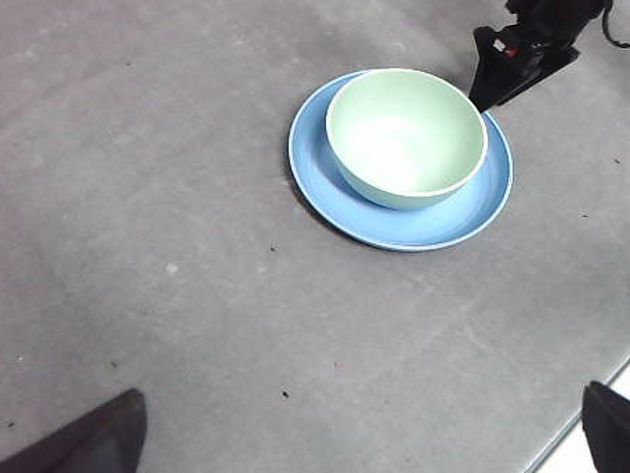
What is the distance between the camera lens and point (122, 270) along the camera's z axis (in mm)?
501

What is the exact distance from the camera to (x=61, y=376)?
17.92 inches

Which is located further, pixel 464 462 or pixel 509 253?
pixel 509 253

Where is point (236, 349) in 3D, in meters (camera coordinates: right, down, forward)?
(-0.058, 0.084, 0.472)

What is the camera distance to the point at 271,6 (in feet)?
2.214

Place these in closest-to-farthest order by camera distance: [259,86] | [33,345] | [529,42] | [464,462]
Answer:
1. [464,462]
2. [33,345]
3. [529,42]
4. [259,86]

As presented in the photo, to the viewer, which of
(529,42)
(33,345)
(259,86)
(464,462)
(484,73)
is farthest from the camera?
(259,86)

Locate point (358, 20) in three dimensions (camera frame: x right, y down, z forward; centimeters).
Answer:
(4.7, -23.1, 67.5)

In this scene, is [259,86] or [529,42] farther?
[259,86]

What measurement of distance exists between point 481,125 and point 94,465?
476mm

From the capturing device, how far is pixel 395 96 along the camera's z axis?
22.23 inches

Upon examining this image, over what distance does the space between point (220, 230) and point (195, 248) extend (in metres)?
0.025

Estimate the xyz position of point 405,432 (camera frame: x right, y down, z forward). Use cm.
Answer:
(6.5, 14.1, 44.6)

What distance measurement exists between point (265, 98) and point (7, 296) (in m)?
0.279

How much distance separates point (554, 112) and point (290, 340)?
362 millimetres

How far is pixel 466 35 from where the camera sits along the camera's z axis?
0.674 m

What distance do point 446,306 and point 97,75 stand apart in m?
0.384

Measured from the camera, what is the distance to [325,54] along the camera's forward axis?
2.112 feet

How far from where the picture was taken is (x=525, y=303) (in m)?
0.507

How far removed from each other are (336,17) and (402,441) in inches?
17.56

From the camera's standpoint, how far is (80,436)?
0.104 m

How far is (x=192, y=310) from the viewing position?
0.486 metres

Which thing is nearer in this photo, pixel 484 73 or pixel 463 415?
pixel 463 415
